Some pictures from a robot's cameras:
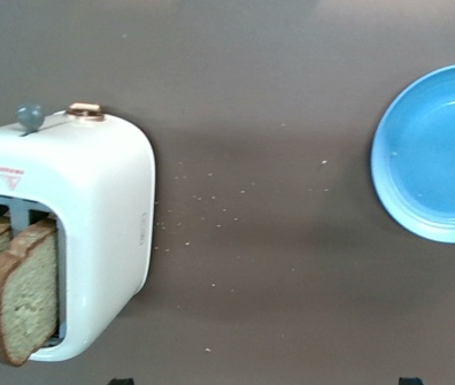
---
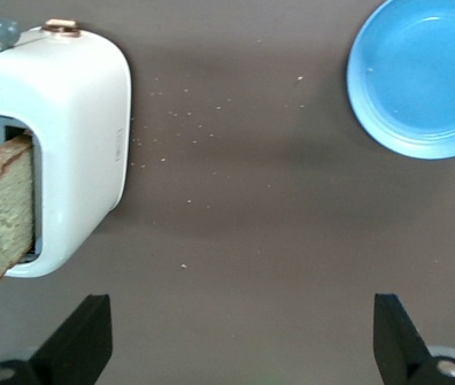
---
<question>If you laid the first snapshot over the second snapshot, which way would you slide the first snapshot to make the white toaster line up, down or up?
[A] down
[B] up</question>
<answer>[B] up</answer>
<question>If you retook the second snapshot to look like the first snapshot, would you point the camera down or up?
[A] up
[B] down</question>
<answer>[A] up</answer>
